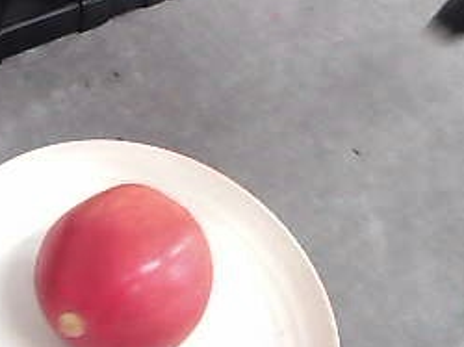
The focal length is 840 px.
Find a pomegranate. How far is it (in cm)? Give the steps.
Position in the image: (123, 268)
Edge pixels: (62, 339), (188, 213)
Apparent size = √((188 − 62)² + (339 − 213)²) = 178 px
True size ≈ 7.7 cm
Depth = focal length × true size / apparent size = 840 × 7.7 / 178 = 36.3 cm
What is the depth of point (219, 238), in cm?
46.6
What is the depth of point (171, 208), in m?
0.385
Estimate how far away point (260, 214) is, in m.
0.468
